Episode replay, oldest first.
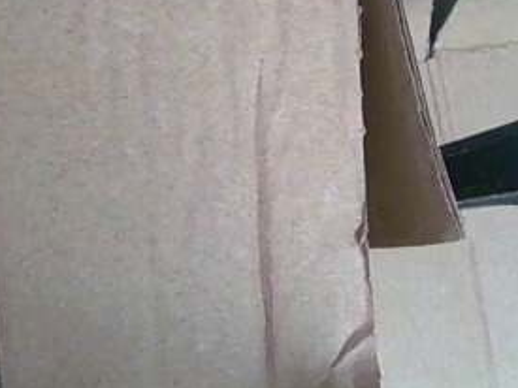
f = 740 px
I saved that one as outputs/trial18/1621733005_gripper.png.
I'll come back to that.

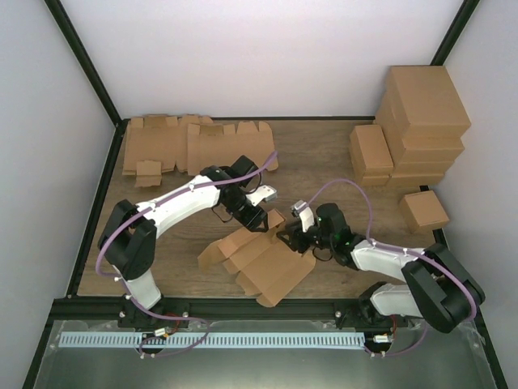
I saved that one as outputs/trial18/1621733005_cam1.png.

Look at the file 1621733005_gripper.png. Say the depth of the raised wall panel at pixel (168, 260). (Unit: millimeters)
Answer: Approximately 84 mm
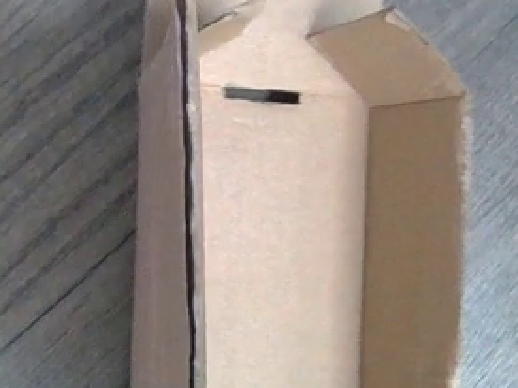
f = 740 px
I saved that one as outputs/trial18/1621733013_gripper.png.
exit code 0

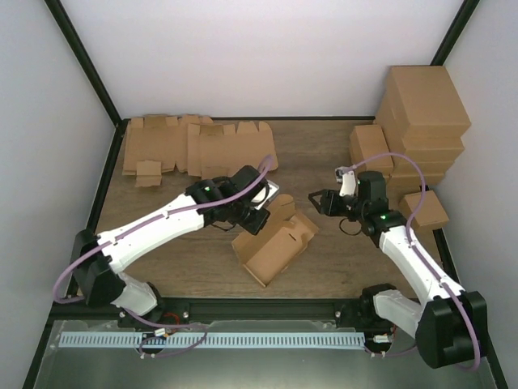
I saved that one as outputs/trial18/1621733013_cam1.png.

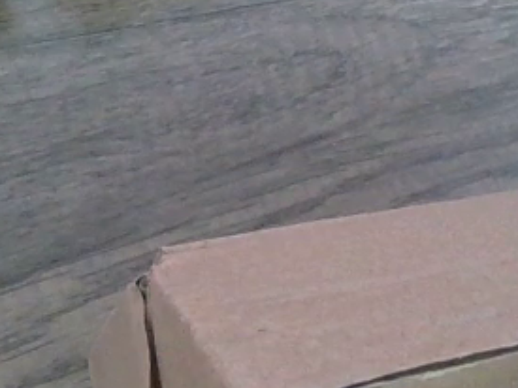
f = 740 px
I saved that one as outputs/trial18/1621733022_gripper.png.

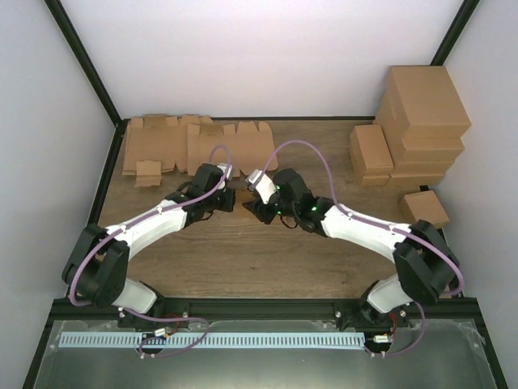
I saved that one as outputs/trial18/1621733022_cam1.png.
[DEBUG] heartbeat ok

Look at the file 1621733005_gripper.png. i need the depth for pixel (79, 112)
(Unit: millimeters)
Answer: Approximately 81 mm
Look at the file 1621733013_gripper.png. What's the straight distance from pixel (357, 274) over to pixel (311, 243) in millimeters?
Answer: Approximately 22 mm
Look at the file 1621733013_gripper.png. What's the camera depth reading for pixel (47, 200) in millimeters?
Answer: Approximately 262 mm
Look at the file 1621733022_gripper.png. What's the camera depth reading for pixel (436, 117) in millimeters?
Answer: Approximately 246 mm
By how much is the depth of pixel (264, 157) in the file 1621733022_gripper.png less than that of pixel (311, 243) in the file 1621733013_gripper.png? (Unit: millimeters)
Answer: 48 mm
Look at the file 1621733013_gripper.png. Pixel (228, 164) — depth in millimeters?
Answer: Approximately 258 mm
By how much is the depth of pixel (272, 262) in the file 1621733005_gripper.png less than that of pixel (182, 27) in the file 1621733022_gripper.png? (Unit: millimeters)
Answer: 140 mm
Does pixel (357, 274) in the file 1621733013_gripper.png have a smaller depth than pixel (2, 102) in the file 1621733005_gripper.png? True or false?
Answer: False
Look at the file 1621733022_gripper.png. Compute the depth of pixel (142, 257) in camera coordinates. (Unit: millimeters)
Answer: Approximately 205 mm
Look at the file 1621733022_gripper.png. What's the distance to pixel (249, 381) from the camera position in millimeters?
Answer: Approximately 77 mm
